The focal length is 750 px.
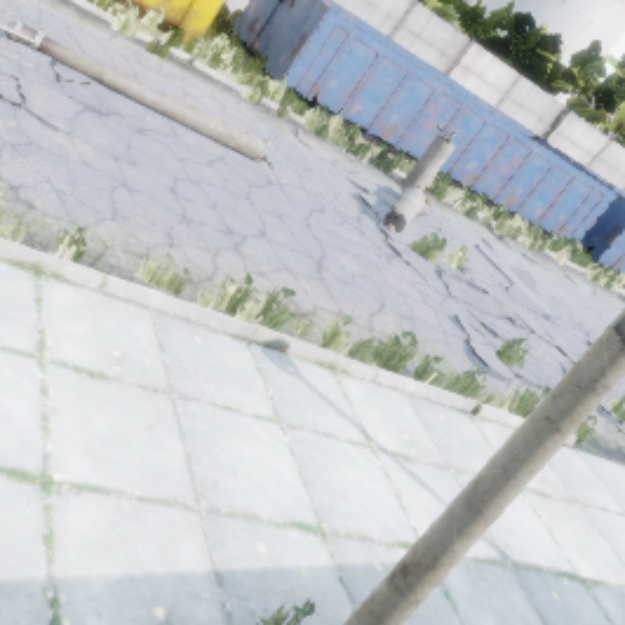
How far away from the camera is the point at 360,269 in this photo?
10.4 meters

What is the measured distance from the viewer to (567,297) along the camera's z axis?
1768 centimetres

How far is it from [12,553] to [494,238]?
15.9 metres

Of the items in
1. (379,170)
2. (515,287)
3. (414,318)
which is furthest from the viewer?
(379,170)

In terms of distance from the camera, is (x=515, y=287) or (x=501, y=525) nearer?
(x=501, y=525)

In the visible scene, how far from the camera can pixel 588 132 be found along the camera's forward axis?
3019 centimetres

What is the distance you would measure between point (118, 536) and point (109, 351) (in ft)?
5.21

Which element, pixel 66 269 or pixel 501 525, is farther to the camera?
pixel 501 525

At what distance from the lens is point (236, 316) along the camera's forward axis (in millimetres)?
6978

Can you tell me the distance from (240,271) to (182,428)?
9.53 feet

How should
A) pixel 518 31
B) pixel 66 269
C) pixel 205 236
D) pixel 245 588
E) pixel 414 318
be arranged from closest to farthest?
pixel 245 588, pixel 66 269, pixel 205 236, pixel 414 318, pixel 518 31

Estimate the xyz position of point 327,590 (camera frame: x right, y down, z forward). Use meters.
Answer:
(0.09, 1.67, 5.06)

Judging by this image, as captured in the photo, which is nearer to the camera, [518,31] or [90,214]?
[90,214]

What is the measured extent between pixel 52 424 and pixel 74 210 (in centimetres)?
280

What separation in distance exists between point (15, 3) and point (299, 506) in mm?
8660

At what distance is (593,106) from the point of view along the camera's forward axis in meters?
35.1

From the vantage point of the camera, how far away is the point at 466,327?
1096 cm

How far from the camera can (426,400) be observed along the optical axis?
27.1 ft

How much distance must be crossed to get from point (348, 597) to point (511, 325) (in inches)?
329

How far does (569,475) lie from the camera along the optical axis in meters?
9.00

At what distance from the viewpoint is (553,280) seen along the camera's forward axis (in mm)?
18338

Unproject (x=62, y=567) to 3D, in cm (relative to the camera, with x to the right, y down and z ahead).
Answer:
(-125, 122, 398)

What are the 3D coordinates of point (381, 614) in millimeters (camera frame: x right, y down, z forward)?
(178, 765, 2147)
